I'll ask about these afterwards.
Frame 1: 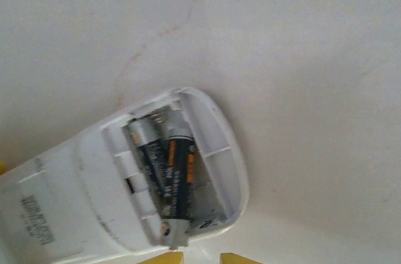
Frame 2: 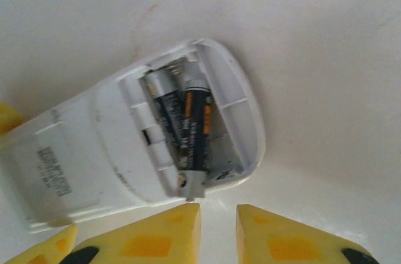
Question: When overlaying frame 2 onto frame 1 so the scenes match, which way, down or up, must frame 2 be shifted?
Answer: down

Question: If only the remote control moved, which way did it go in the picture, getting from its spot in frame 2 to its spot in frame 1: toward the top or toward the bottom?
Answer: toward the bottom

